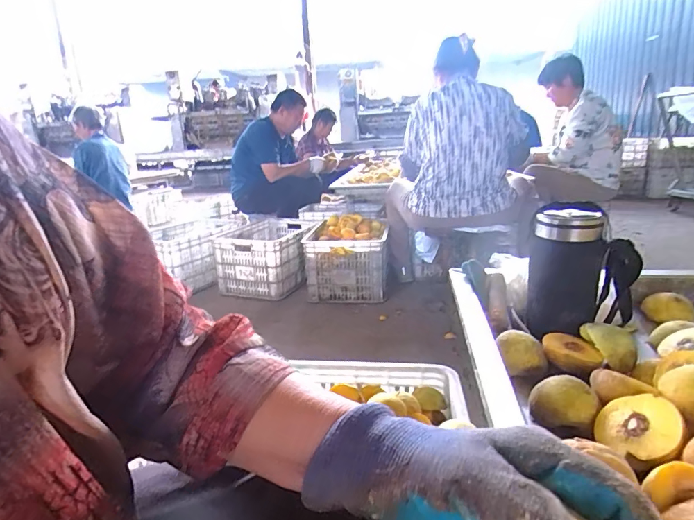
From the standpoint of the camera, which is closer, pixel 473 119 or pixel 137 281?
pixel 137 281

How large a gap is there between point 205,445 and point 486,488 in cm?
16.4

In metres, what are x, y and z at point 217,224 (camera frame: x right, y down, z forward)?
(-0.659, -0.178, 2.170)

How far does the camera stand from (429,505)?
167 mm

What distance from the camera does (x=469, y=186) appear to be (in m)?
1.623

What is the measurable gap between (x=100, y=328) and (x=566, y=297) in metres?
0.513

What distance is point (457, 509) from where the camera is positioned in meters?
0.158

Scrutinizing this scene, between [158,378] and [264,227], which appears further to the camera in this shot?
[264,227]

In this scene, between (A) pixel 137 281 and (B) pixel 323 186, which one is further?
(B) pixel 323 186

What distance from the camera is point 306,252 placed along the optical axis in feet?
5.849

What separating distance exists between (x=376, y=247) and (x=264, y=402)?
60.35 inches

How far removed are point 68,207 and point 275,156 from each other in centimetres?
243.4

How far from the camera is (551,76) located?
2341 millimetres

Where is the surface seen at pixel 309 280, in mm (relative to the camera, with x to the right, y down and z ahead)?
(-158, 87, 1812)

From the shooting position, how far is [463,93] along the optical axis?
1.628 m

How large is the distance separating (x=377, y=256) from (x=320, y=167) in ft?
3.448

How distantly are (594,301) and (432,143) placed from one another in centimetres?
118.5

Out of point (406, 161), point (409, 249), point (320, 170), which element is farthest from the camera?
point (320, 170)

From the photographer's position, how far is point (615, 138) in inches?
94.29

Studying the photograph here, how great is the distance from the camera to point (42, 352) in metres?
0.166

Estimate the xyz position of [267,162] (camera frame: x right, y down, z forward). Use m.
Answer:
(-0.477, -0.586, 2.561)

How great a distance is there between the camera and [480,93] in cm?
159.1

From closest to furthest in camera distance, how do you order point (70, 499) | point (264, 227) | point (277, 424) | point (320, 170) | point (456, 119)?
point (70, 499) → point (277, 424) → point (456, 119) → point (264, 227) → point (320, 170)
